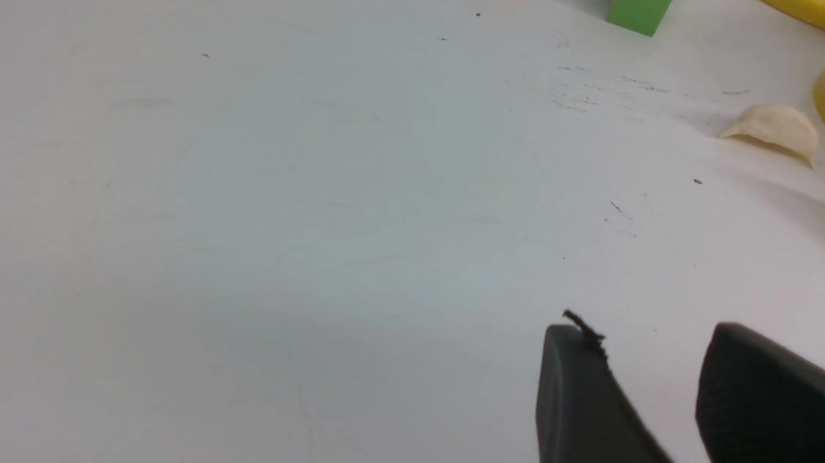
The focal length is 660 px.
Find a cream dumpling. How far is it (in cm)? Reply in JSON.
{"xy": [773, 128], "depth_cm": 39.4}
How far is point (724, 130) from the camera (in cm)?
40.5
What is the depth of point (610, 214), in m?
0.326
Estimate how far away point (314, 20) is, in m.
0.402
